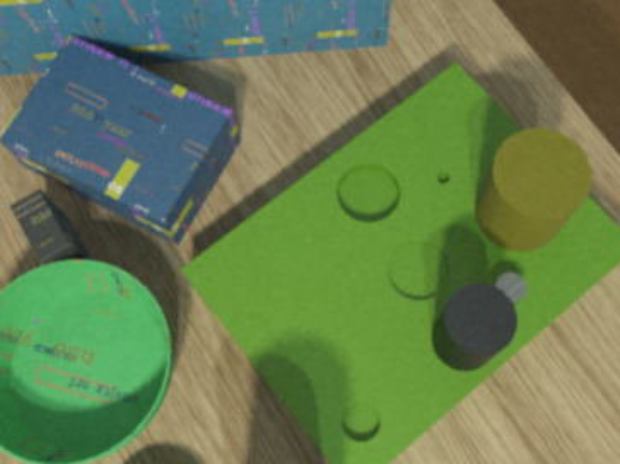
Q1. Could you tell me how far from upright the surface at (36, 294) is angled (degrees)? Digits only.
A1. 14

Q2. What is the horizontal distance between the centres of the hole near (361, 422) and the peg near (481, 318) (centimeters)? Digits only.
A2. 7.2

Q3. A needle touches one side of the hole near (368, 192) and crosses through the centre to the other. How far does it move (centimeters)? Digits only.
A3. 3.7

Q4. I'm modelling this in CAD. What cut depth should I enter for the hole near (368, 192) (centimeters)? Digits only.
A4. 0.9

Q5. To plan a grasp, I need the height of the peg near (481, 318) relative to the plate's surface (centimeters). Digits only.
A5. 5.7

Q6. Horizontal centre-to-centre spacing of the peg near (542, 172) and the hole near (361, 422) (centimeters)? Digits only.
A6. 15.1

